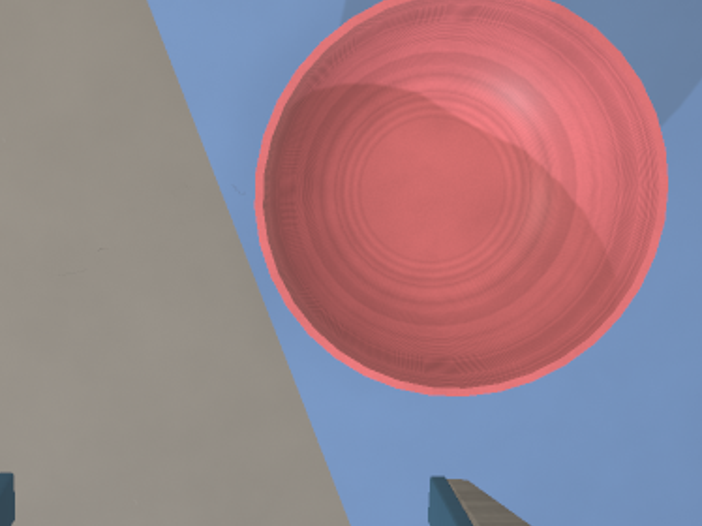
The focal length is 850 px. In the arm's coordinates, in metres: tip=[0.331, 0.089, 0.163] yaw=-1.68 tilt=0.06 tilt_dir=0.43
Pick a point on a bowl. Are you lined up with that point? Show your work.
Bowl: pixel (460, 188)
Spot straight below the gripper: (246, 249)
Error right in the image ≈ 0.088 m
Error up in the image ≈ 0.027 m
Image right, in the arm's axes = (cos(yaw), sin(yaw)) = (cos(-1.68), sin(-1.68)) = (-0.109, -0.994)
Image up, in the arm's axes = (-sin(yaw), cos(yaw)) = (0.994, -0.109)
Move = error right * image right + error up * image up = 0.088 * (-0.109, -0.994) + 0.027 * (0.994, -0.109) = (0.017, -0.090) m
Goal = tip + move = (0.331, 0.089) + (0.017, -0.090) = (0.348, -0.001) m
Length of the move = sqrt(0.017^2 + (-0.090)^2) = 0.092 m
Lined up (within 0.02 m)? 0.092 >= 0.02, so no
